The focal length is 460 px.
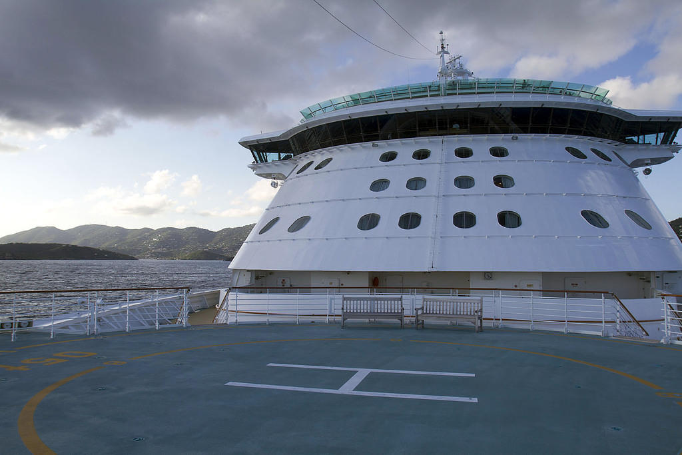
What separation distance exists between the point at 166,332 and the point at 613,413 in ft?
35.1

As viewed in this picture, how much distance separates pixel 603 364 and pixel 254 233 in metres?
15.0

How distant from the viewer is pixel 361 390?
682 cm

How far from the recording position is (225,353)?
31.4 feet

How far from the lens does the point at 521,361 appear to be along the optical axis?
881 cm

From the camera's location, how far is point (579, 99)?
20.7 metres

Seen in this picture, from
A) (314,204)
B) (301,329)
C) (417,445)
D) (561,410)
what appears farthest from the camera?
(314,204)

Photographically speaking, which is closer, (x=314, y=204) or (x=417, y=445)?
(x=417, y=445)

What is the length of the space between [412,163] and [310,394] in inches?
563

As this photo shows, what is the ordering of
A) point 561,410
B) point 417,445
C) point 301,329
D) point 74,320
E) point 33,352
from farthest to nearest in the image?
point 74,320, point 301,329, point 33,352, point 561,410, point 417,445

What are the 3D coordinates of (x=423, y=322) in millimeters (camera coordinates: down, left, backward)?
(2698, -2347, -13016)

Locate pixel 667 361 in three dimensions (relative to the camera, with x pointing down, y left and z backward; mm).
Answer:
(2568, -6266, -8750)

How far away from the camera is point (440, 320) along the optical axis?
1543 cm

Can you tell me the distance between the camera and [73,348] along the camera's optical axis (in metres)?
10.1

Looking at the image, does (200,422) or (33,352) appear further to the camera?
(33,352)

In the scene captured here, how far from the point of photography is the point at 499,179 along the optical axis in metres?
18.2

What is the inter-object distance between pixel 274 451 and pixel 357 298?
894cm

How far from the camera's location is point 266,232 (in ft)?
64.8

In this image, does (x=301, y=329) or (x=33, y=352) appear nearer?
(x=33, y=352)

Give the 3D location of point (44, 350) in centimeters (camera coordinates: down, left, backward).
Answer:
(265, 641, -985)

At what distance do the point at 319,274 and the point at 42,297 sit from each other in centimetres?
5083

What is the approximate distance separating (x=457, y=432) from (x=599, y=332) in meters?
9.61

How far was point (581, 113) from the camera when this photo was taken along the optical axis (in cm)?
1955
